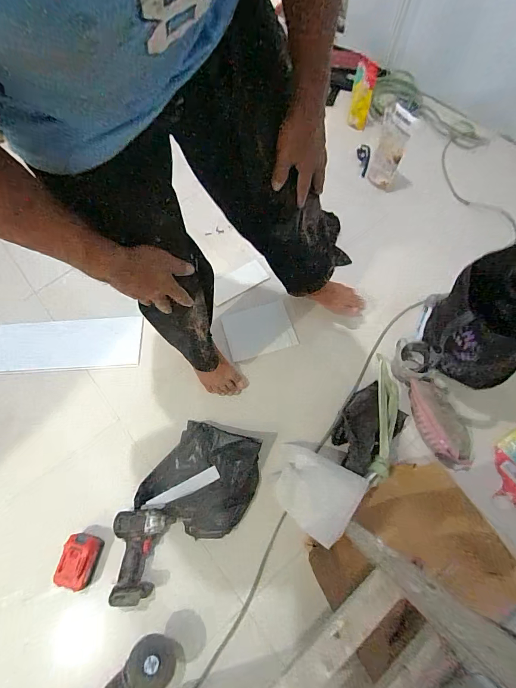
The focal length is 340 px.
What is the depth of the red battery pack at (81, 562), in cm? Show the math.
Edge pixels: (88, 533), (69, 590)
Real size ~ 15.2 cm
Apparent size = sqrt((88 - 69)**2 + (590 - 533)**2) = 60 px
Distance from the camera = focal length * real size / apparent size = 340 * 15.2 / 60 = 86.1 cm
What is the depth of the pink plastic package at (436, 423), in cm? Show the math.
Edge pixels: (411, 378), (466, 468)
Real size ~ 29.2 cm
Apparent size = sqrt((466 - 411)**2 + (468 - 378)**2) = 105 px
Distance from the camera = focal length * real size / apparent size = 340 * 29.2 / 105 = 94.6 cm
